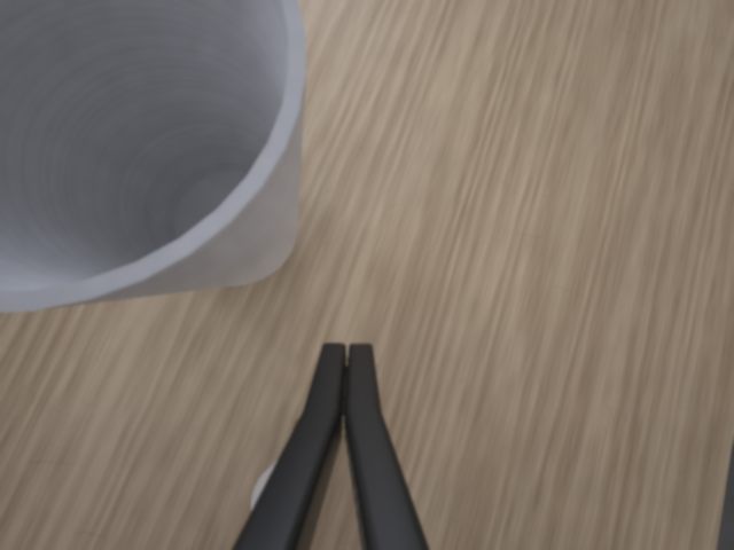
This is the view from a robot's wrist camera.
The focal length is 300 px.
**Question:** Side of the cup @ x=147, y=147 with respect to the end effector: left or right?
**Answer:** left

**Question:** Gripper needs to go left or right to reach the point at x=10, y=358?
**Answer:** left

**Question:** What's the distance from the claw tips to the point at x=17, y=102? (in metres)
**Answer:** 0.12 metres

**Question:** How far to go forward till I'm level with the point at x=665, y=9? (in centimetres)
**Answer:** 19 centimetres

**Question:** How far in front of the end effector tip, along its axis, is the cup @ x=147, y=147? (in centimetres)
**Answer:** 5 centimetres

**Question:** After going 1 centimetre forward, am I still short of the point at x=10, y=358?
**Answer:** yes

